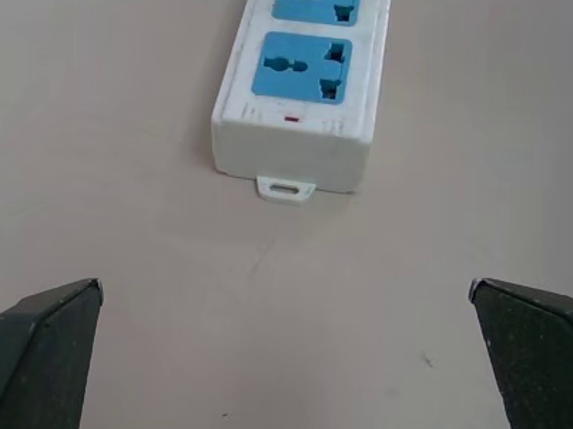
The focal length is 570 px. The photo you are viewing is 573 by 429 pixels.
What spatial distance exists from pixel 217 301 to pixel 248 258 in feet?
0.064

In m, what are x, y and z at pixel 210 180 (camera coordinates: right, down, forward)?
(-0.029, -0.013, 0.212)

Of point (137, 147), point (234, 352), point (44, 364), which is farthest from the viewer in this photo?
point (137, 147)

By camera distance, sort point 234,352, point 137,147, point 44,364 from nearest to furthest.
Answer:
point 44,364 → point 234,352 → point 137,147

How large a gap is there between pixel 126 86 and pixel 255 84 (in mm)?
69

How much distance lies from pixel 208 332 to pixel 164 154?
0.077 meters

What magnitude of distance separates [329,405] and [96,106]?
153mm

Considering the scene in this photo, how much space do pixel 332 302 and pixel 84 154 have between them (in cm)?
11.3

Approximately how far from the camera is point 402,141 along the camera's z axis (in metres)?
0.223

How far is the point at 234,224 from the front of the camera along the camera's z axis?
0.203 metres

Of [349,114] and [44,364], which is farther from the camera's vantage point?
[349,114]

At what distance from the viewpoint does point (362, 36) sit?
0.213 metres

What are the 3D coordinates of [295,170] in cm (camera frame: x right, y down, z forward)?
(0.3, -1.6, 20.6)

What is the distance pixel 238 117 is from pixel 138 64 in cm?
7.7

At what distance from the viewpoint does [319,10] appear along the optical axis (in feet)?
0.719

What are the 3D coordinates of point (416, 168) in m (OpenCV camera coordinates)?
(0.048, -0.017, 0.217)

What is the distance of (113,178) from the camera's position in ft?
0.695

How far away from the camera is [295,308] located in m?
0.185

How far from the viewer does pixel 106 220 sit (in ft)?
0.662

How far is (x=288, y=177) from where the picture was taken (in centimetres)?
21.0

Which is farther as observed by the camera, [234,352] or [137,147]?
[137,147]

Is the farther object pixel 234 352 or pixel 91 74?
pixel 91 74

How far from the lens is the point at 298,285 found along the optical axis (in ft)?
0.623
